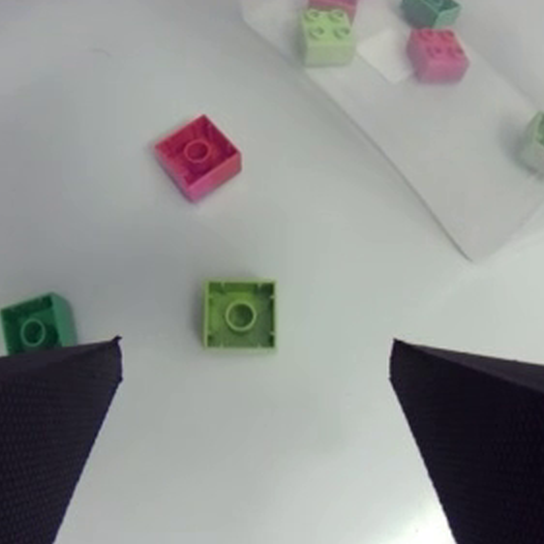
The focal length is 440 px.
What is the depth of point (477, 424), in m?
0.066
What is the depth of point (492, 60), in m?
0.126
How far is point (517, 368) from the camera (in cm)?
6.4
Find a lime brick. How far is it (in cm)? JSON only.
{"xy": [239, 314], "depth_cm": 19.5}
